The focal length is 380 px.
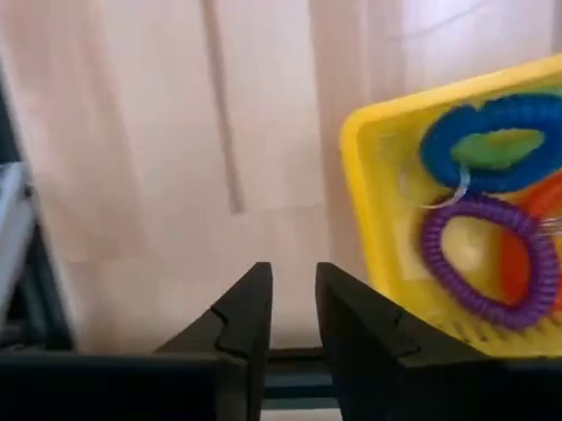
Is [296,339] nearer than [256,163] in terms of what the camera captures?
No

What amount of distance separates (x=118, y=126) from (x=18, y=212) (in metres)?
0.068

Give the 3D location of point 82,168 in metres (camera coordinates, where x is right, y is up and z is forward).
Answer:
(-0.099, 0.021, 0.183)

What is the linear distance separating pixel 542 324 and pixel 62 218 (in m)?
0.226

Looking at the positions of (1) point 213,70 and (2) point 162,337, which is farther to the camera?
(2) point 162,337

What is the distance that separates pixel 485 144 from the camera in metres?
0.151

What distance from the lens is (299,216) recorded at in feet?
0.593

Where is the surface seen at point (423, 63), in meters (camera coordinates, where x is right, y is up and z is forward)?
(0.058, 0.060, 0.159)

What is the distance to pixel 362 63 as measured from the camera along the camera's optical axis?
161 mm

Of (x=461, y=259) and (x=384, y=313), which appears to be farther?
(x=461, y=259)

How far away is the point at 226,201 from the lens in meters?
0.182

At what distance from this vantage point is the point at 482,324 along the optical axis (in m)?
0.169

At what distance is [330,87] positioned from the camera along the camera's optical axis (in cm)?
16.4

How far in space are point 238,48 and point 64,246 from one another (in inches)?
5.33

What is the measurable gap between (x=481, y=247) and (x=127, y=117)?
0.174m

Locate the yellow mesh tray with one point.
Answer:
(376,222)

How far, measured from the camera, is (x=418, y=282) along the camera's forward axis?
0.603 feet

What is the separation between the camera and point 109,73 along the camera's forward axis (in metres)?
0.169
